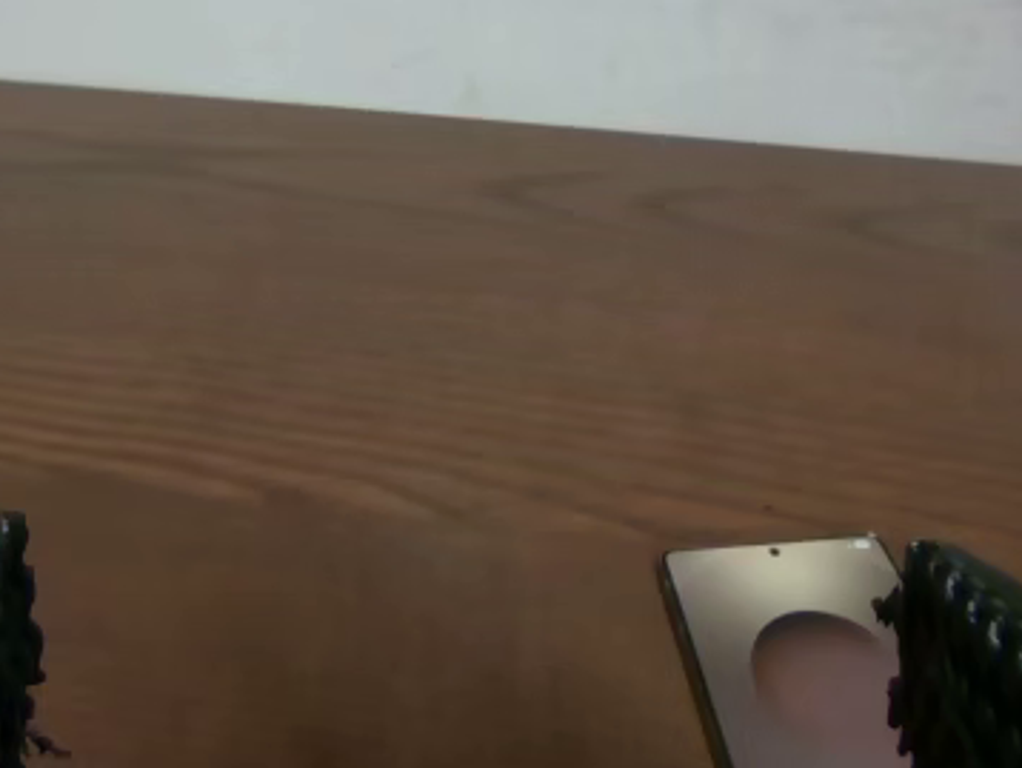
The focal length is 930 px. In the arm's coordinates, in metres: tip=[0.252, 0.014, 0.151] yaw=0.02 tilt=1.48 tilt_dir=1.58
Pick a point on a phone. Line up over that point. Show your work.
Phone: at (783, 649)
Where the gripper would land: below the image
Gap right in the image ≈ 0.100 m
Gap up in the image ≈ 0.114 m
Image right, in the arm's axes = (cos(yaw), sin(yaw)) = (cos(0.02), sin(0.02)) = (1.000, 0.020)
Image up, in the arm's axes = (-sin(yaw), cos(yaw)) = (-0.020, 1.000)
Move = gap right × image right + gap up × image up = 0.100 × (1.000, 0.020) + 0.114 × (-0.020, 1.000) = (0.098, 0.116) m
Goal = tip + move = (0.252, 0.014) + (0.098, 0.116) = (0.350, 0.130) m
Distance to move = √(0.098² + 0.116²) = 0.152 m
Already lined up (within 0.02 m)? 0.152 ≥ 0.02, so no
